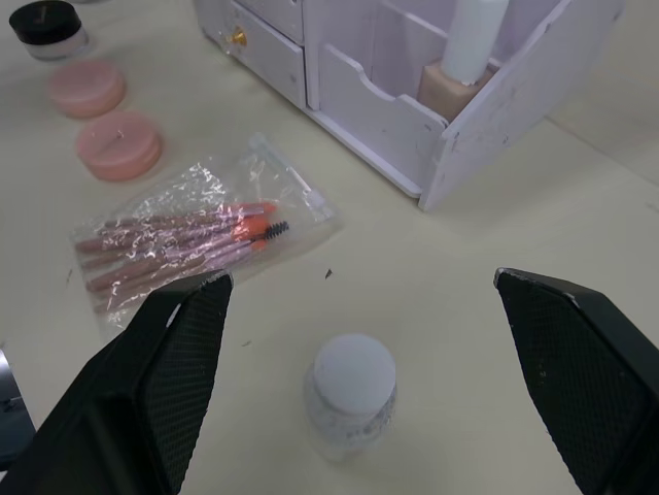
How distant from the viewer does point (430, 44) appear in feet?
0.833

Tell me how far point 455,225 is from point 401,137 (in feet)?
0.223

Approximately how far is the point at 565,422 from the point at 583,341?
0.017m

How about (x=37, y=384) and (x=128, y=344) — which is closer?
(x=128, y=344)

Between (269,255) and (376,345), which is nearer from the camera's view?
(376,345)

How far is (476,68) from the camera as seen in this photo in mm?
217

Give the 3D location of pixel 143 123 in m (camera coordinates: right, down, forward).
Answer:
(-0.137, -0.088, 0.300)

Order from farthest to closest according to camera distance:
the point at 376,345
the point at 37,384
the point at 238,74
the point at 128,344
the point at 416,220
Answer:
the point at 238,74 → the point at 416,220 → the point at 37,384 → the point at 376,345 → the point at 128,344

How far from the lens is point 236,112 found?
1.069 ft

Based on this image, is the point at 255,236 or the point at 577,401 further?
the point at 255,236

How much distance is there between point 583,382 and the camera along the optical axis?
0.069 m

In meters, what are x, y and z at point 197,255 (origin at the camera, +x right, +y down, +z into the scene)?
(-0.081, 0.008, 0.251)

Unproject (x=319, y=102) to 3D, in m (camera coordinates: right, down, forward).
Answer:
(-0.006, -0.104, 0.303)

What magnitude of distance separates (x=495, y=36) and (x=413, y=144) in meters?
0.070

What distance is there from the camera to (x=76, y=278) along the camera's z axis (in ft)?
0.790

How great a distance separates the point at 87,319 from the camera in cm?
22.8

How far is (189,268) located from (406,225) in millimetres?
139

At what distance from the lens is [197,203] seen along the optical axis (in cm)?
27.4

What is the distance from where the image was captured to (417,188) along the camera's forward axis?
0.870 feet

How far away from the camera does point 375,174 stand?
0.290 m

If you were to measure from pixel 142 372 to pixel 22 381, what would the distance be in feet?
0.678

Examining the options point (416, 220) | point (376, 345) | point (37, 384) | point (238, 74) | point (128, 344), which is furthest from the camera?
point (238, 74)

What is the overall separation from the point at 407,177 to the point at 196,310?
0.215 m
